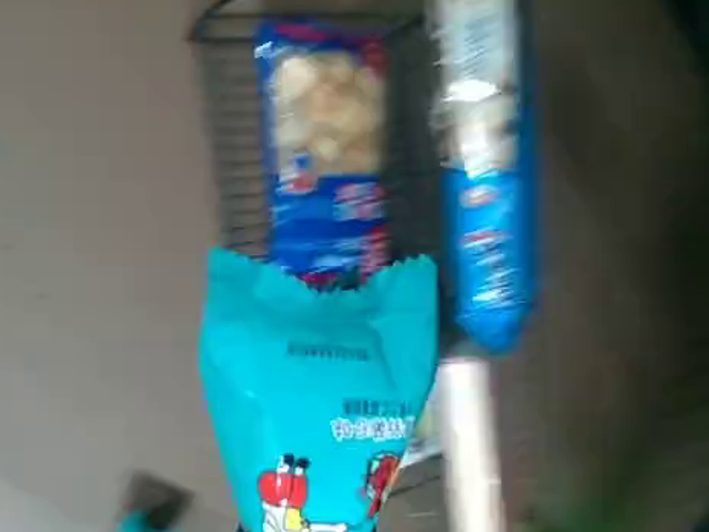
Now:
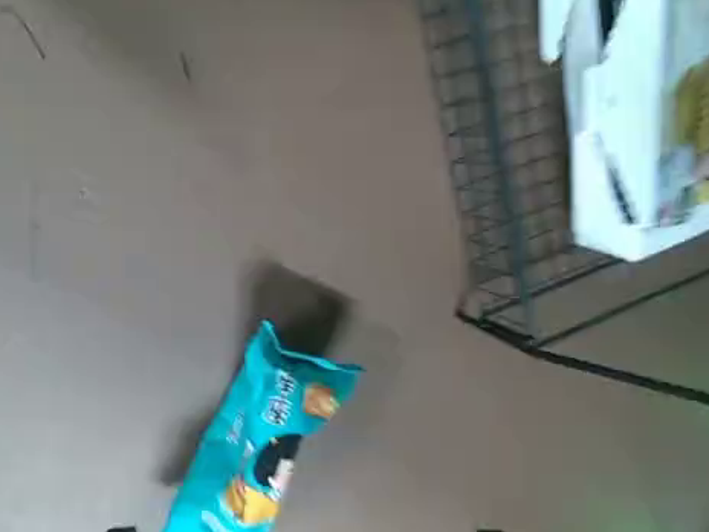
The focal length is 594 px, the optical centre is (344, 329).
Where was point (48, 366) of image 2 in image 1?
[3, 529]
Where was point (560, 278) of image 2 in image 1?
hidden
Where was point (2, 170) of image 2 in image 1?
out of view
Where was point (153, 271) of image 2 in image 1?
[75, 476]
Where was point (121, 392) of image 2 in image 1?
out of view
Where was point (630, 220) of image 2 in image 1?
hidden
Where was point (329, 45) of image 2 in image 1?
[189, 360]
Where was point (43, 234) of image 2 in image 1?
[15, 456]
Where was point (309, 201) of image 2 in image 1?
[171, 439]
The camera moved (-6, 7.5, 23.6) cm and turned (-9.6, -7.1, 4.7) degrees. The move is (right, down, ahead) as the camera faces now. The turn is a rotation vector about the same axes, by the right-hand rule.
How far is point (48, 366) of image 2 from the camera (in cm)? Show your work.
In image 1: (3, 529)
Lens distortion: small
Without the rotation = (3, 529) rotated by (9.6, 7.1, -4.7) degrees = (118, 437)
Shift in y = 437 − 366 = 71 px
Pixels from centre = 437 − 329 = 108 px
Depth = (focal length × move down − pixels from centre × move ahead) / shift = (594 × 7.5 − 108 × 23.6) / 71 = (4455 − 2548.8) / 71 = 1906.2 / 71 = 26.8 cm
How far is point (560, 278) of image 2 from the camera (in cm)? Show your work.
In image 1: hidden, so can't triangulate
Depth by eye ≈ 33.0 cm
